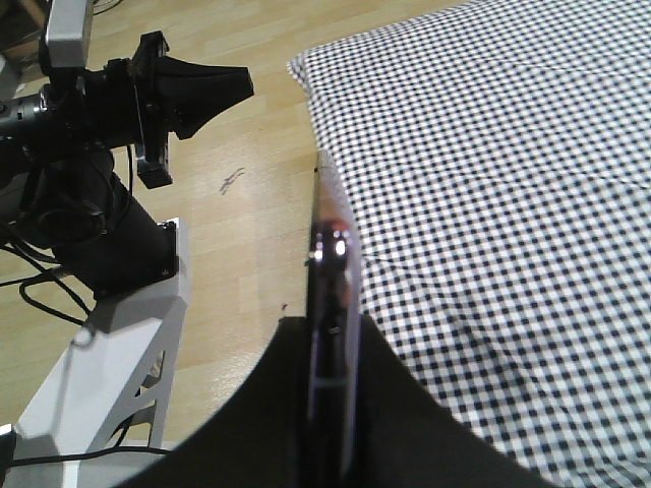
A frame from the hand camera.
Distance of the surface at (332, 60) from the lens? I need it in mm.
1210 millimetres
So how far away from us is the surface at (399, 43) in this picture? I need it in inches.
46.5 inches
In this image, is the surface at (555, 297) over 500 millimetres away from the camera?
yes
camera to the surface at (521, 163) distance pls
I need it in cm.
87.1 centimetres
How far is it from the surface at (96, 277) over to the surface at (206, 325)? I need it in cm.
93.9 centimetres
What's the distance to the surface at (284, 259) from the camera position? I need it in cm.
151.6 centimetres
